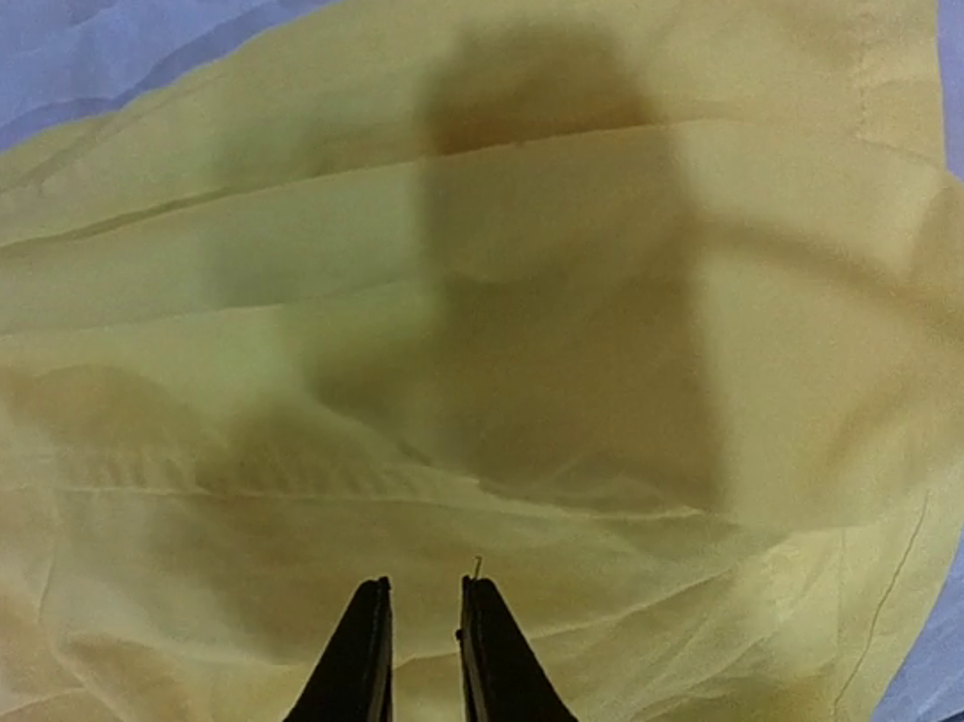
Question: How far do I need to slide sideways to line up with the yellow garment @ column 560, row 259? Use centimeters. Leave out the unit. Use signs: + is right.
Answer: 3

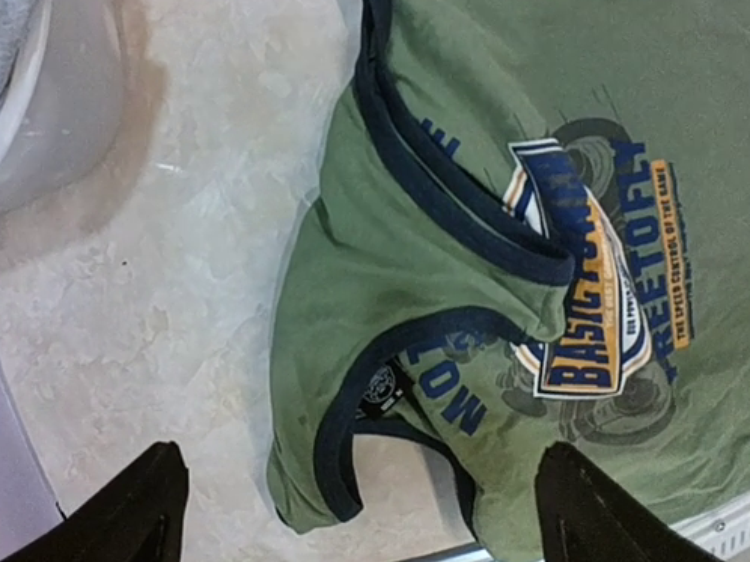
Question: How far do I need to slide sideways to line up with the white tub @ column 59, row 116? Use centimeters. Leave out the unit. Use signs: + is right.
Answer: -17

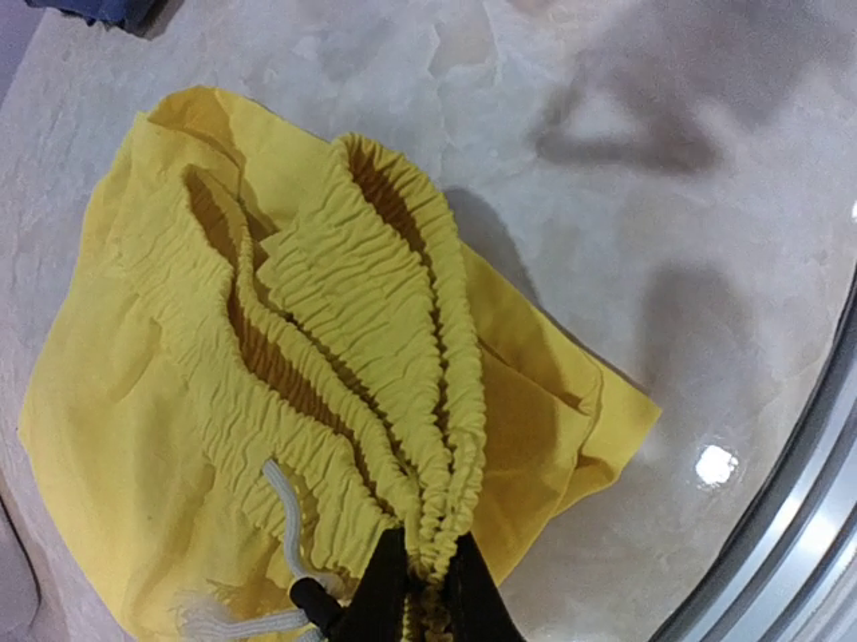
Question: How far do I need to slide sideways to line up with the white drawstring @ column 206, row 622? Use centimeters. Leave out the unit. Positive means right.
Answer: -10

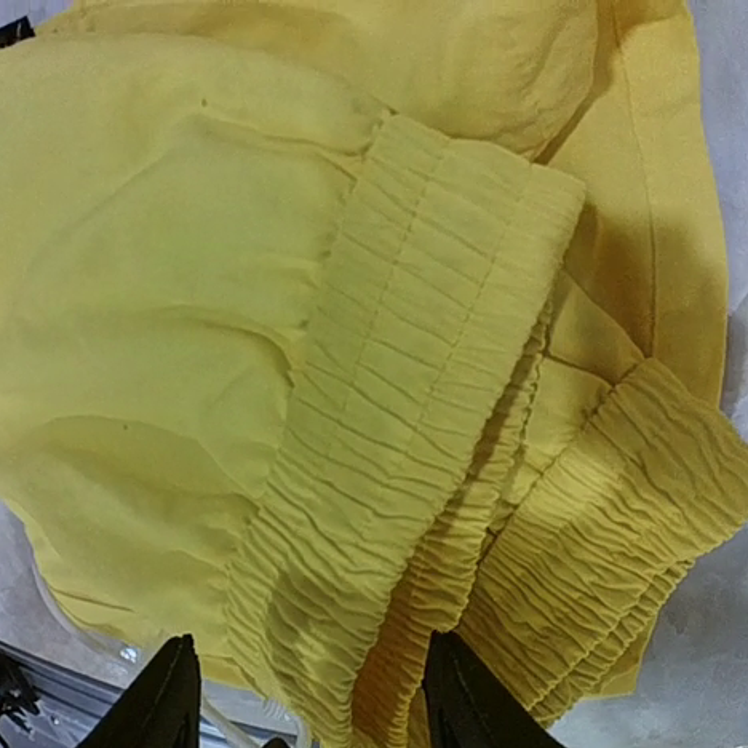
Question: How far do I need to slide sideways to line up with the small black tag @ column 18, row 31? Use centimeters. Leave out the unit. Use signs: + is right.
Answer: -13

